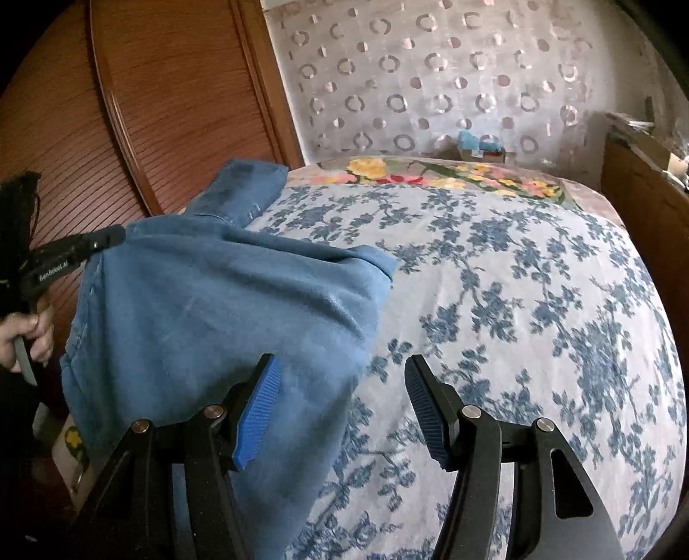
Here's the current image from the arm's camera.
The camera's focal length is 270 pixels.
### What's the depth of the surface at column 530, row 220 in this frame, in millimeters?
I'd estimate 360 mm.

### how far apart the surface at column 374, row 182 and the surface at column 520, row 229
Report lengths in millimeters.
Roughly 865 mm in a straight line.

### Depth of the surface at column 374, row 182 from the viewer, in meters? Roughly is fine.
I'd say 1.10 m.

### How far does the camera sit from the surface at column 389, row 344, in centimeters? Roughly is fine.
I'd estimate 27 cm.

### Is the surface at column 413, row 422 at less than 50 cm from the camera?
yes

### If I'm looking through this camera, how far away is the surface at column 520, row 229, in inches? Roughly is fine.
Maybe 14 in.

